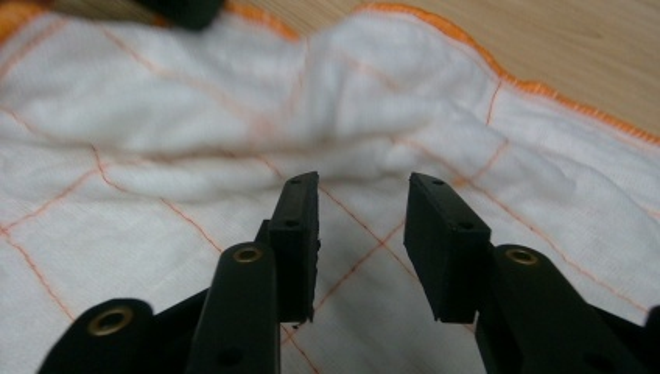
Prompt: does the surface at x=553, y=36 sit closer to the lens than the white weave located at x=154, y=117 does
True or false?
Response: False

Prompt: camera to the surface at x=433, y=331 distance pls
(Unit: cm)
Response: The range from the camera to the surface at x=433, y=331 is 10.9 cm.

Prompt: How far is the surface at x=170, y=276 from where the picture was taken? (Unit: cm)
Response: From where the picture was taken, the surface at x=170, y=276 is about 11.5 cm away.

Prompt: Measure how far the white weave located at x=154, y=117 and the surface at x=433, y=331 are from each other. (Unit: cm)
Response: Straight-line distance, the white weave located at x=154, y=117 to the surface at x=433, y=331: 13.4 cm.

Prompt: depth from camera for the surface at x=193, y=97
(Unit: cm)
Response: From the lens, the surface at x=193, y=97 is about 14.4 cm away.

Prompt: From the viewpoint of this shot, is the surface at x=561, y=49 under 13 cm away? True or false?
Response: False

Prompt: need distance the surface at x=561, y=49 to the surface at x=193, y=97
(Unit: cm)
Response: From the surface at x=561, y=49 to the surface at x=193, y=97 it is 18.4 cm.

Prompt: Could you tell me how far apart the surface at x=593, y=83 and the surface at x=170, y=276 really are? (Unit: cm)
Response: The segment joining the surface at x=593, y=83 and the surface at x=170, y=276 has a length of 20.5 cm.

